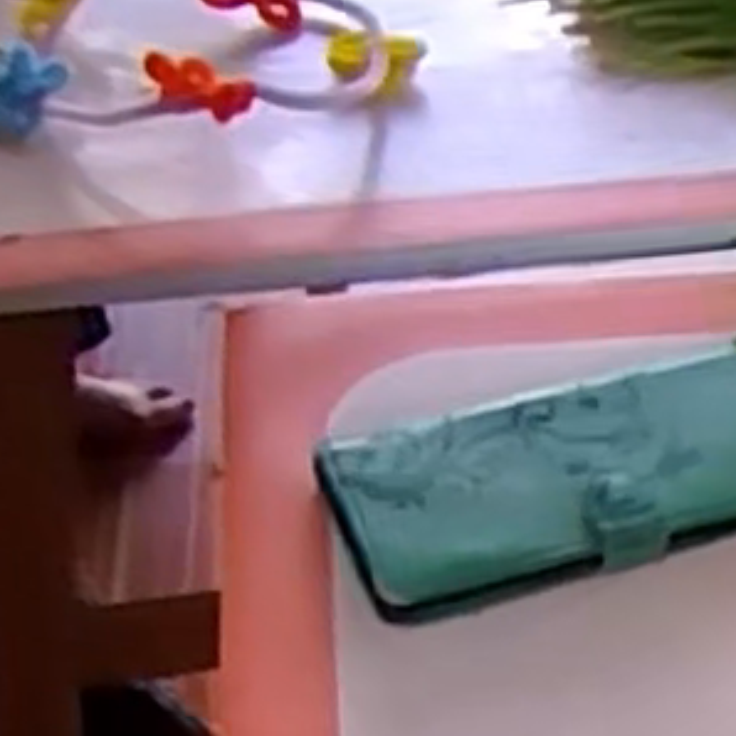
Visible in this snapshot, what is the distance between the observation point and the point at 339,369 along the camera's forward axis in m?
0.602

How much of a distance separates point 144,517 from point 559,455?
3.488 ft

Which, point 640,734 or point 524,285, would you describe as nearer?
point 640,734

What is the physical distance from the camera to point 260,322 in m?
0.633

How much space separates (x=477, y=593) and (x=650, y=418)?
0.090m

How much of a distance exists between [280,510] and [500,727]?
0.105 m

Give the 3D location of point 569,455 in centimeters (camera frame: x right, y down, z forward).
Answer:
(6.5, 2.8, 54.5)

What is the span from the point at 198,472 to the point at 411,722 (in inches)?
42.80

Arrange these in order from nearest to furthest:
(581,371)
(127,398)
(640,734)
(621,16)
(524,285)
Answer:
(640,734) → (581,371) → (524,285) → (621,16) → (127,398)

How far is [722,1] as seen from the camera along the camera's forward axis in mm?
753

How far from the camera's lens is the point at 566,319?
62.5cm

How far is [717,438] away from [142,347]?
1.091 metres

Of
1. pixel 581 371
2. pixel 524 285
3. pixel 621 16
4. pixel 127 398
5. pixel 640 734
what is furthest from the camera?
pixel 127 398

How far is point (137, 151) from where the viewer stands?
69.4cm

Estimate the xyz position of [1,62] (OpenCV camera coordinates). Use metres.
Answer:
(-0.153, -0.128, 0.740)

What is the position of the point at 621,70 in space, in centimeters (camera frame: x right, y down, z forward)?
(11.5, -13.5, 76.3)

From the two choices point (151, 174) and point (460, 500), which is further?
point (151, 174)

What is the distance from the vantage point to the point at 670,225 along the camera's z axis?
0.667 meters

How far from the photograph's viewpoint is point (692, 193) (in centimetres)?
67.2

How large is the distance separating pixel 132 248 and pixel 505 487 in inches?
7.66

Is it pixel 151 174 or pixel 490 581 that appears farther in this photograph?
pixel 151 174

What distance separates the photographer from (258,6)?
0.772 metres

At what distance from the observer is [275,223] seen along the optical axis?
26.15 inches
